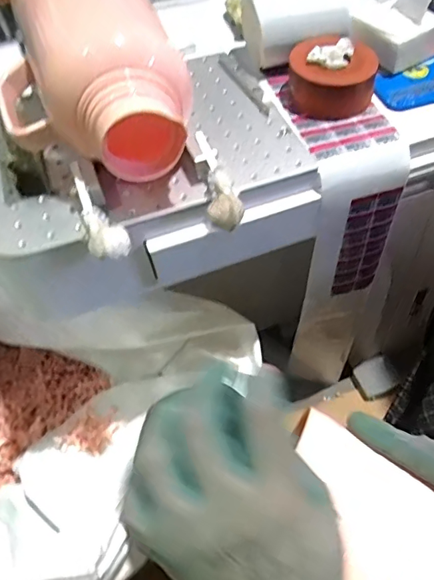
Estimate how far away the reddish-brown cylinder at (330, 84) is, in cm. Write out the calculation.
Edges: (288, 66), (378, 66)
True size ≈ 10.2 cm
Size in pixels = 378 − 288 = 90 px
Focal length ≈ 490 px
Depth = focal length × true size / size in pixels = 490 × 10.2 / 90 = 55.5 cm
